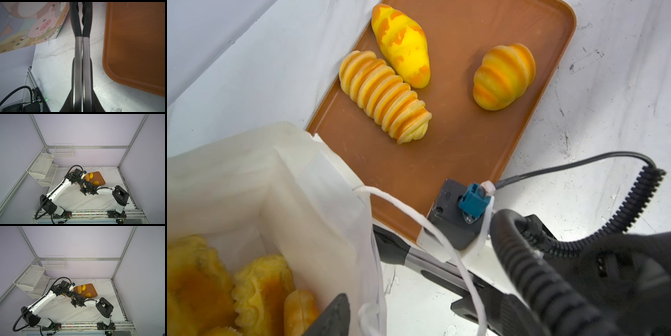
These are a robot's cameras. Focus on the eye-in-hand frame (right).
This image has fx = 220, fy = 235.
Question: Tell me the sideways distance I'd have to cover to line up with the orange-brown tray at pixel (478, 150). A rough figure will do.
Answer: 3 in to the right

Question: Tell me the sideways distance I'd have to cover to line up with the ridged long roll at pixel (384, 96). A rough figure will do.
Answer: 2 in to the left

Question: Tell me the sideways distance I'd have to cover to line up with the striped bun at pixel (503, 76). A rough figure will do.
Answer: 4 in to the right

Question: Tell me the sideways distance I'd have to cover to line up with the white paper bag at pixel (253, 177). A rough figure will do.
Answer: 6 in to the left

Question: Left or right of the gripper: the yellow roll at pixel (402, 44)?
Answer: left

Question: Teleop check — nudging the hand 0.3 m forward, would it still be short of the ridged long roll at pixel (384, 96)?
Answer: no

